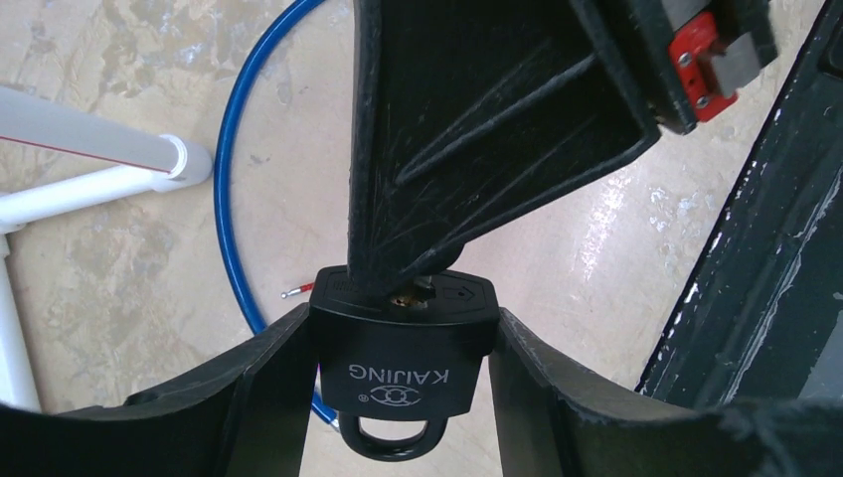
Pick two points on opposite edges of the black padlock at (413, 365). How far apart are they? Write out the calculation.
Physical span ≈ 4.8 cm
Edge pixels: (319, 361), (478, 368)
Span in pixels = √((478 - 319)² + (368 - 361)²) = 159 px
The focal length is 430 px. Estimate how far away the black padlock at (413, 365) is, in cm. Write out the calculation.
Distance = focal length · physical span / span in pixels = 430 · 4.8 / 159 = 13.0 cm
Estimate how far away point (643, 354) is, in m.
0.350
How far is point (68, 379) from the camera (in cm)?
37.0
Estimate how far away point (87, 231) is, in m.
0.368
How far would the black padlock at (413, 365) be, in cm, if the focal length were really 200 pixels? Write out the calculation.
Distance = focal length · physical span / span in pixels = 200 · 4.8 / 159 = 6.0 cm
